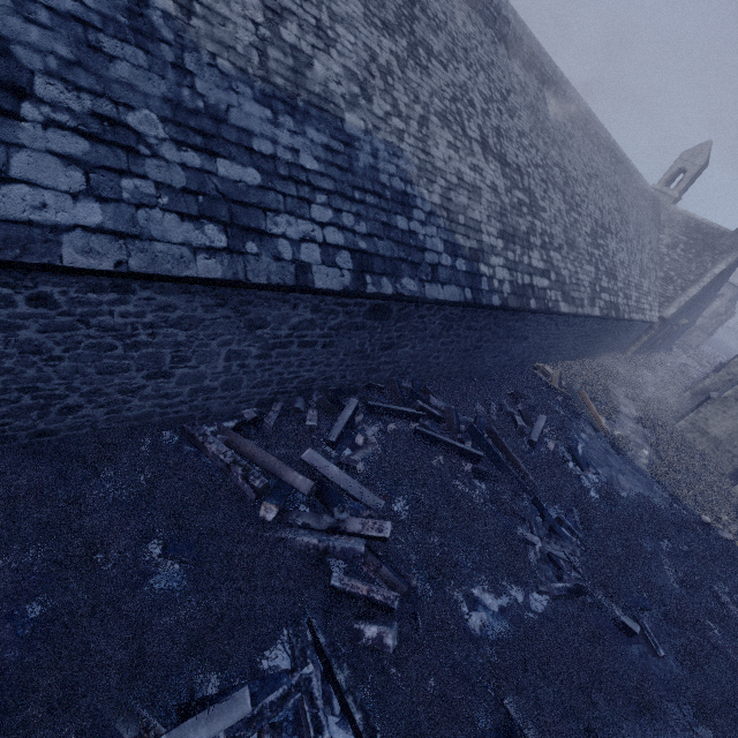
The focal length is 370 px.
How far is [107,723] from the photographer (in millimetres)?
3107

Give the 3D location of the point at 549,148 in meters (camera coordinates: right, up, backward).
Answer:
(6.14, 7.51, -12.55)

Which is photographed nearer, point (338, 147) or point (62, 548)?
point (62, 548)

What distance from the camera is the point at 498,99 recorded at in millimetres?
9984

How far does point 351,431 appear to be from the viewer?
722 centimetres

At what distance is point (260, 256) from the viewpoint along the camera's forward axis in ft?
14.8

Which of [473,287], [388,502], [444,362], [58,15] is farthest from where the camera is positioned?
[444,362]

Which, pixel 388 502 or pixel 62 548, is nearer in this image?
pixel 62 548

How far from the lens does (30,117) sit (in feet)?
10.4

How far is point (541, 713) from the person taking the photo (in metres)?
4.55

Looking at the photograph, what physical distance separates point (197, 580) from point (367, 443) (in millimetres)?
3767

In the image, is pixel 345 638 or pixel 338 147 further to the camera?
pixel 338 147

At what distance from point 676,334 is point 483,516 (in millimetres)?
33564

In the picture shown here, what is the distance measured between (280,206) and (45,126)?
7.54ft

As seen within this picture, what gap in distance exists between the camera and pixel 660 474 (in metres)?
11.8

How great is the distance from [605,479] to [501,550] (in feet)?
19.2

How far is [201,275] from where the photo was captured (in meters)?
4.00

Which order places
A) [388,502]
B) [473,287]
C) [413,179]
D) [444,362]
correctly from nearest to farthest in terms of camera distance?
[388,502], [413,179], [473,287], [444,362]

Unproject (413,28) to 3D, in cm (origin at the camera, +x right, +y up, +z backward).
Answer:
(89, 681, -738)

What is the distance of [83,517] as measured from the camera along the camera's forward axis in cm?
411

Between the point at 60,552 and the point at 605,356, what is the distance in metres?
24.2

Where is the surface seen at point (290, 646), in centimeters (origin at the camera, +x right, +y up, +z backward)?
(-87, -307, -409)

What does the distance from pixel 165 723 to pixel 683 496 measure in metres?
13.6
